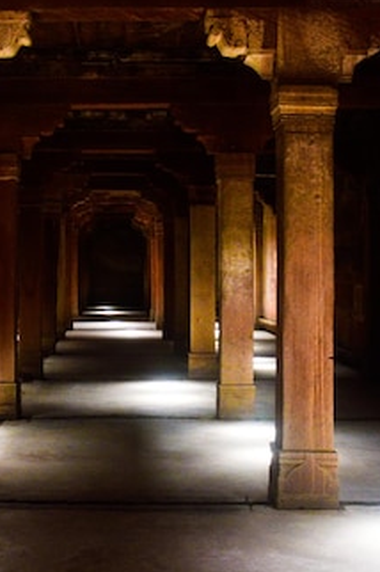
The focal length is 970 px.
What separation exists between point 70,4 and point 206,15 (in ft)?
3.45

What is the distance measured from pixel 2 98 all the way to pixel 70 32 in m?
2.01

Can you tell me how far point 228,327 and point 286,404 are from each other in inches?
159

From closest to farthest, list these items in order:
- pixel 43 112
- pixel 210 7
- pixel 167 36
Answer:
pixel 210 7 → pixel 167 36 → pixel 43 112

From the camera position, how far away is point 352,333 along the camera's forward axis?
57.0 feet

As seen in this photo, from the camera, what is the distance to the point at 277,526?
699 cm

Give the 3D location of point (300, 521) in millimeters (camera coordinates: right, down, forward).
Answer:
(783, 1668, 7127)

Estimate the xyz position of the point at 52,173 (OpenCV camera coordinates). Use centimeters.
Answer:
(-225, -185, 1576)

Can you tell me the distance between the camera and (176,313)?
1849 centimetres

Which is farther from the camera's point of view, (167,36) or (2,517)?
(167,36)

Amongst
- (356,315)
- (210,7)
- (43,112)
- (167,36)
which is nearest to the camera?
(210,7)

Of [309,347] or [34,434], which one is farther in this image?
[34,434]

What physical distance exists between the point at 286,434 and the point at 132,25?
4226 mm

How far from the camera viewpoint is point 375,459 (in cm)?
954

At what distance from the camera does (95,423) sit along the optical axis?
11.4 metres

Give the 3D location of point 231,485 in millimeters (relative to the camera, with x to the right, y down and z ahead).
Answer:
(337, 1638, 8182)

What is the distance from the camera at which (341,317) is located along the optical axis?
18.1m

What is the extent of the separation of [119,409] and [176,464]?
11.4ft

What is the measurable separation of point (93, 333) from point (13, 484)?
16.8 metres

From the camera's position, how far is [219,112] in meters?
11.4

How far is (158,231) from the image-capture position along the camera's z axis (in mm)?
26776

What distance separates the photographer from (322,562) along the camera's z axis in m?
6.17
